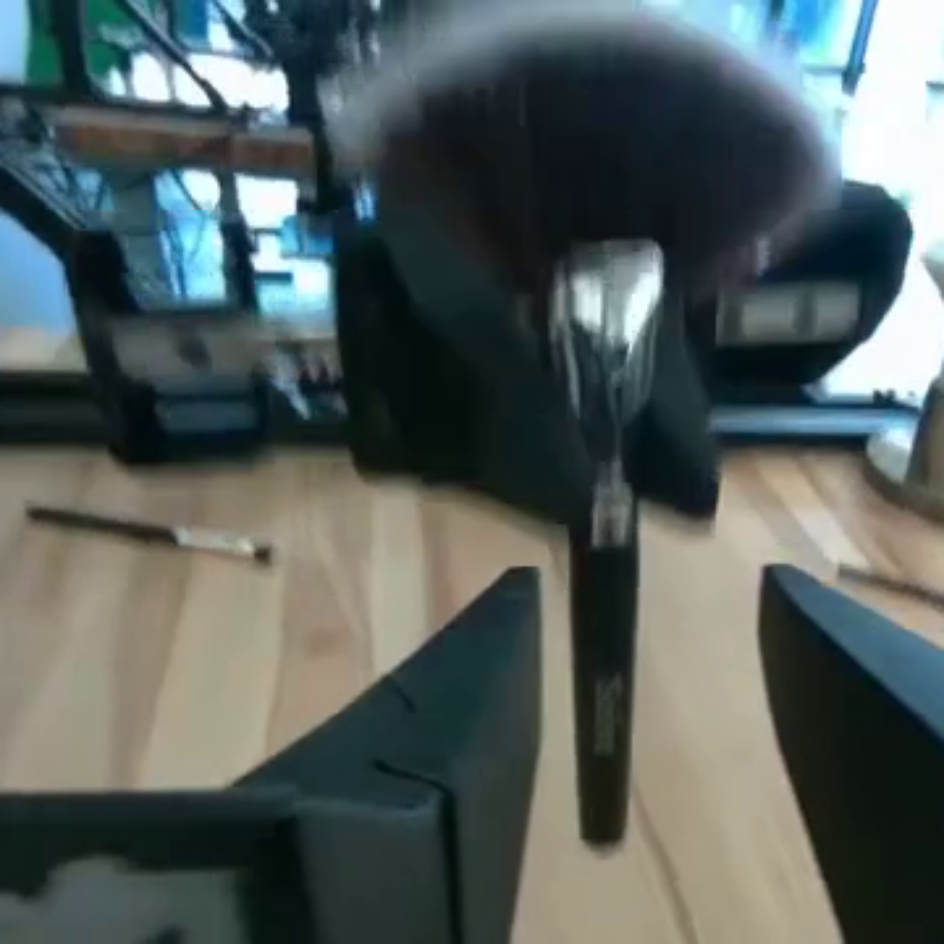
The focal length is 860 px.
Along the tool axis, the handle at (x=599, y=565) sits beyond the tool tip by 0.7cm.
Along the tool axis, the brush at (x=580, y=119) sits beyond the tool tip by 1.6cm.
Laterally, the handle at (x=599, y=565) lies away from the gripper tips by 0.9cm left.
For the fingers to line up with the brush at (x=580, y=119), the hand should shift 1.1cm left.
